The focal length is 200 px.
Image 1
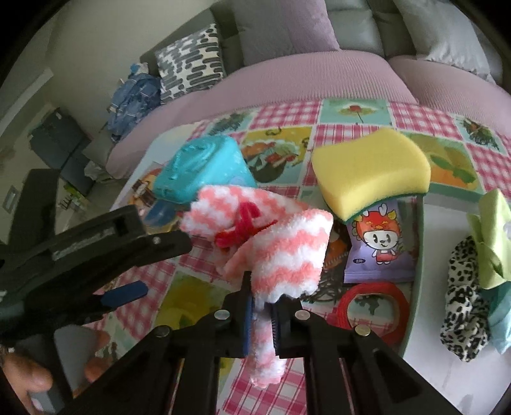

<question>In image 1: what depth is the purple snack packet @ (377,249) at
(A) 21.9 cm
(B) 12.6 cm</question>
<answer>(B) 12.6 cm</answer>
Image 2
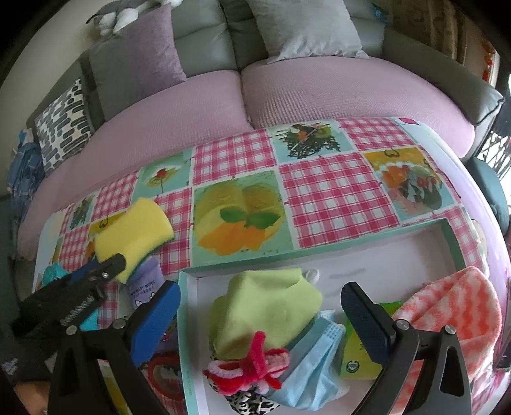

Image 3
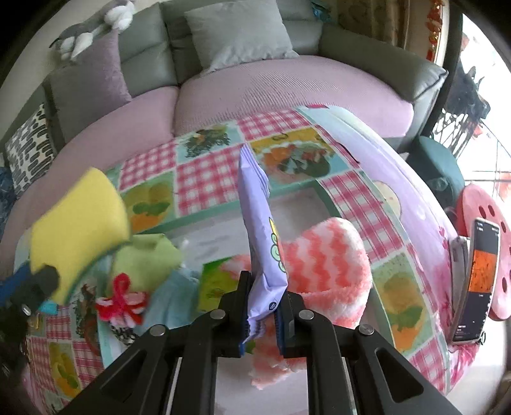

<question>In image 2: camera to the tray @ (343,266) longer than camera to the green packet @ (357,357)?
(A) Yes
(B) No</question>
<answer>(A) Yes</answer>
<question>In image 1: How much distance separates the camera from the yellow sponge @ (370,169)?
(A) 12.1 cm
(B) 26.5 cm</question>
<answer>(A) 12.1 cm</answer>
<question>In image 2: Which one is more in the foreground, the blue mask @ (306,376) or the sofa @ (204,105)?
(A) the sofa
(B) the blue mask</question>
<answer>(B) the blue mask</answer>
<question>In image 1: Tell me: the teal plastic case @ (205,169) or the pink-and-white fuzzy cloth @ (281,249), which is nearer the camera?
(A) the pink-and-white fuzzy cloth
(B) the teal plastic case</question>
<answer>(A) the pink-and-white fuzzy cloth</answer>
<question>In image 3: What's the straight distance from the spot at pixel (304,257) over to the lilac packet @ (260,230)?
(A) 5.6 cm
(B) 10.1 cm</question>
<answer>(A) 5.6 cm</answer>
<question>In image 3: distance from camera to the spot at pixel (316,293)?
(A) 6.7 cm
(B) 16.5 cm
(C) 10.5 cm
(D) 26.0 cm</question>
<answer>(C) 10.5 cm</answer>
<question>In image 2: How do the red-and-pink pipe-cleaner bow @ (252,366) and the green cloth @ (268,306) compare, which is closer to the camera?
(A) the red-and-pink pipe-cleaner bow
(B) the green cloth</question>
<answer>(A) the red-and-pink pipe-cleaner bow</answer>
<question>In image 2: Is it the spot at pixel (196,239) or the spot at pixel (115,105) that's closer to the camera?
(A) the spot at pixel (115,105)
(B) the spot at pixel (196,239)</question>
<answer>(B) the spot at pixel (196,239)</answer>
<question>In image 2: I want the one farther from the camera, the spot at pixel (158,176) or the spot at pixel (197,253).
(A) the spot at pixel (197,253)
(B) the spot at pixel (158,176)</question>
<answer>(B) the spot at pixel (158,176)</answer>
